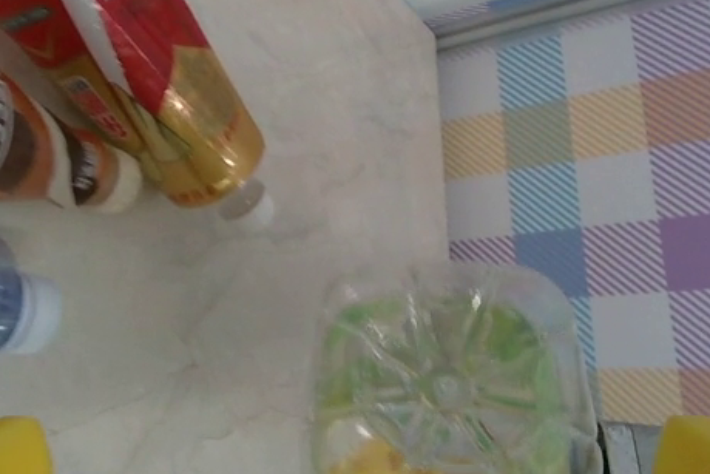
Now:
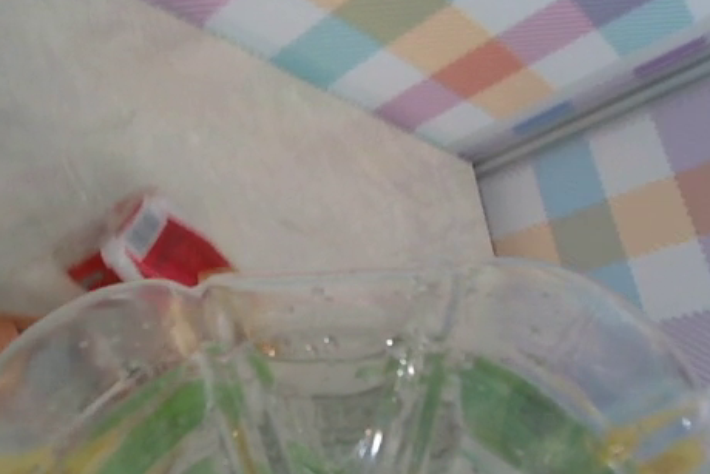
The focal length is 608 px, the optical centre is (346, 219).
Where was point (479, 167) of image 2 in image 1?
[441, 40]
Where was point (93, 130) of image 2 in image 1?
out of view
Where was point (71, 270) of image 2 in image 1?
out of view
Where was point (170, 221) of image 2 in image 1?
out of view
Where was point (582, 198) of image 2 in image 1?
[541, 92]
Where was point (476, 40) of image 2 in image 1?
out of view
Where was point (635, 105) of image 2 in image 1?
[618, 3]
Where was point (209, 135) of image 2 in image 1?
out of view
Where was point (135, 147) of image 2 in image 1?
out of view
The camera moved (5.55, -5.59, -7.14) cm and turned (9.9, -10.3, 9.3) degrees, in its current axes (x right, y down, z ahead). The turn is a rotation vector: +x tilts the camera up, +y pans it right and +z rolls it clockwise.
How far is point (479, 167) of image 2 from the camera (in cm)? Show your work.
In image 1: (441, 40)
Lens distortion: small
Without the rotation = (441, 40) rotated by (-9.9, 10.3, -9.3) degrees = (529, 123)
Parallax in x = 529 - 479 = 50 px
Pixels from centre = 529 - 346 = 183 px
Depth = (focal length * move right - pixels from centre * move ahead) / parallax = (608 * 5.55 - 183 * (-7.14)) / 50 = (3374.4 - (-1306.62)) / 50 = 4681.02 / 50 = 93.6 cm
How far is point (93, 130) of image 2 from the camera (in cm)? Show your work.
In image 1: out of view, so can't triangulate
Estimated depth ~ 43.5 cm
